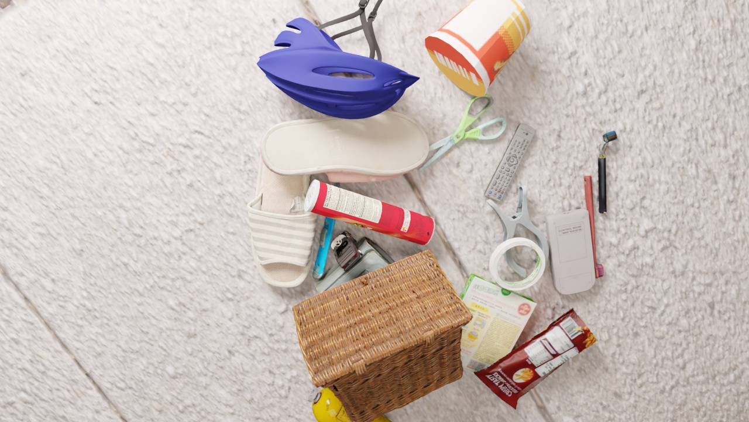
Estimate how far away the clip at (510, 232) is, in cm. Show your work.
Edges: (491, 199), (521, 276)
Actual size across the view ≈ 14.3 cm
Apparent size = √((521 − 491)² + (276 − 199)²) = 83 px
Focal length ≈ 540 px
Distance from the camera = focal length × actual size / apparent size = 540 × 14.3 / 83 = 93.0 cm
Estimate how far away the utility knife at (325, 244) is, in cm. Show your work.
Edges: (330, 218), (316, 279)
Actual size across the view ≈ 10.7 cm
Apparent size = √((330 − 316)² + (279 − 218)²) = 63 px
Distance from the camera = focal length × actual size / apparent size = 540 × 10.7 / 63 = 91.7 cm
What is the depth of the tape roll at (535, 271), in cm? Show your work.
Edges: (489, 264), (546, 264)
Actual size across the view ≈ 9.8 cm
Apparent size = 546 − 489 = 57 px
Distance from the camera = focal length × actual size / apparent size = 540 × 9.8 / 57 = 92.8 cm
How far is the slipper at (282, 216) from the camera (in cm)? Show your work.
Edges: (290, 175), (273, 286)
Actual size across the view ≈ 18.5 cm
Apparent size = √((290 − 273)² + (286 − 175)²) = 112 px
Distance from the camera = focal length × actual size / apparent size = 540 × 18.5 / 112 = 89.2 cm
